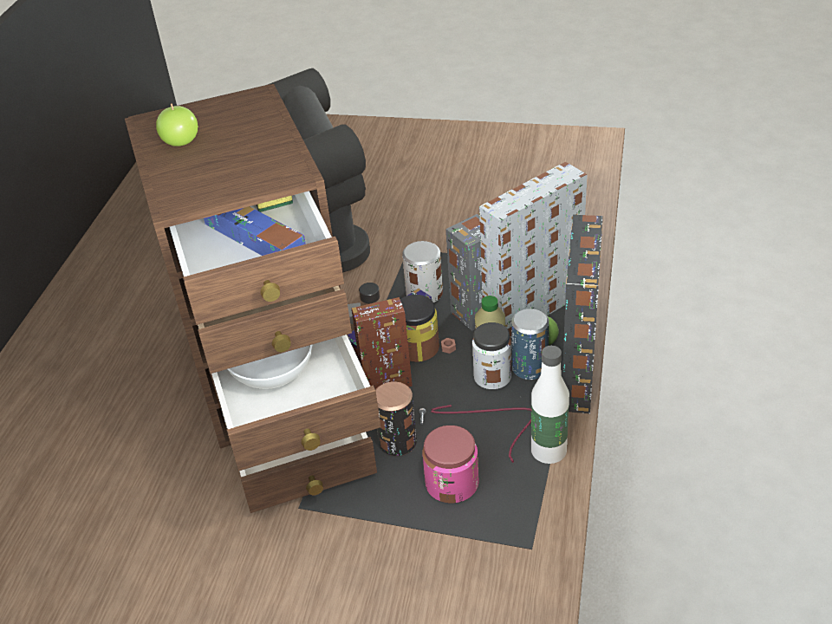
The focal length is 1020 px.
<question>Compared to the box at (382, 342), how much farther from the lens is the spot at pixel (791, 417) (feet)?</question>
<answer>3.3</answer>
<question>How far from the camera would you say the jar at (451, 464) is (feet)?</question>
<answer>5.3</answer>
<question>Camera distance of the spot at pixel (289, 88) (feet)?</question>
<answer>7.4</answer>
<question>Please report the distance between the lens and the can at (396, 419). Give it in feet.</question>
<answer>5.5</answer>
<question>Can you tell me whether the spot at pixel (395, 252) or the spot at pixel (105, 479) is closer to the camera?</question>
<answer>spot at pixel (105, 479)</answer>
